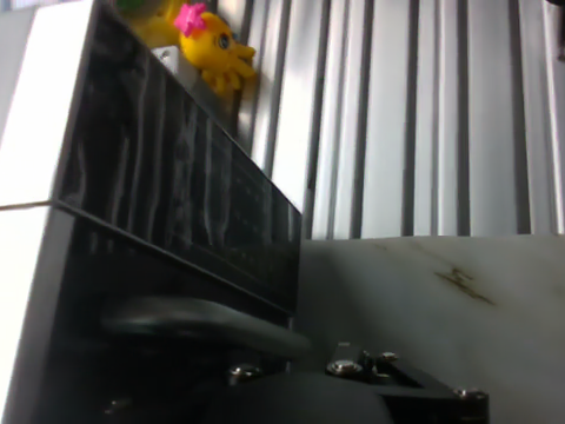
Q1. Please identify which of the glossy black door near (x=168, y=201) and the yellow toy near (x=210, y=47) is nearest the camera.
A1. The glossy black door.

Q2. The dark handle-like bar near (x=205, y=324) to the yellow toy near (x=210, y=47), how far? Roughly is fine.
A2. ~32 cm.

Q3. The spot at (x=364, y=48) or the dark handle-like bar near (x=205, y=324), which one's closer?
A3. The dark handle-like bar near (x=205, y=324).

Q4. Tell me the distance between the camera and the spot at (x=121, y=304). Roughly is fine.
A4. ~19 cm.

